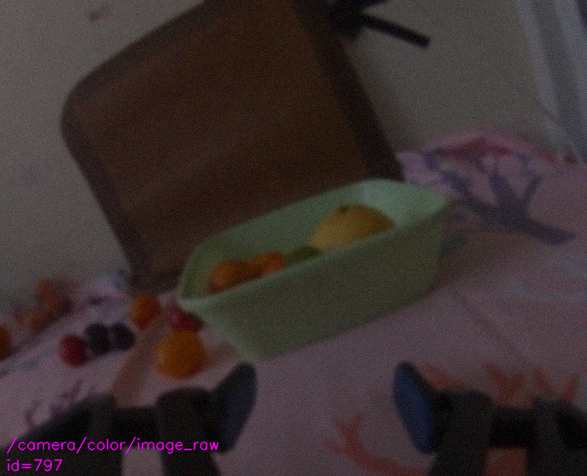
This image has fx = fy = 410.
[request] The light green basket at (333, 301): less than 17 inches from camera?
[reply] Yep
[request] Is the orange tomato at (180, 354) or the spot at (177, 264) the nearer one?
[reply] orange tomato at (180, 354)
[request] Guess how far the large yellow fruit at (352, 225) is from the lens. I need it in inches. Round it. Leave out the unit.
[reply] 10
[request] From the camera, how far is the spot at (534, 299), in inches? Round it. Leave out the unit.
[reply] 8
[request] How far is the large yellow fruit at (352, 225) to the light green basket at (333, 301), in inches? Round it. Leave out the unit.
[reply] 2
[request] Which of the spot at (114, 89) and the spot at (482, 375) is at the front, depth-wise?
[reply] spot at (482, 375)
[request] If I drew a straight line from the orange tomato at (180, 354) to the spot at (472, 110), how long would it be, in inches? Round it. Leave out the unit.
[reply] 19
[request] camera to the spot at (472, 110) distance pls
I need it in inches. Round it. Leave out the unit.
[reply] 20
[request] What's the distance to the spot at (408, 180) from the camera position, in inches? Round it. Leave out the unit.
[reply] 19
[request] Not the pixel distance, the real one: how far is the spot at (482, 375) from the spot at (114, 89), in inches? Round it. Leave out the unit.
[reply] 21
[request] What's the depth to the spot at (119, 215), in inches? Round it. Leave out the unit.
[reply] 22
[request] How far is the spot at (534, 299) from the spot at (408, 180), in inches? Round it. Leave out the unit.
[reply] 12
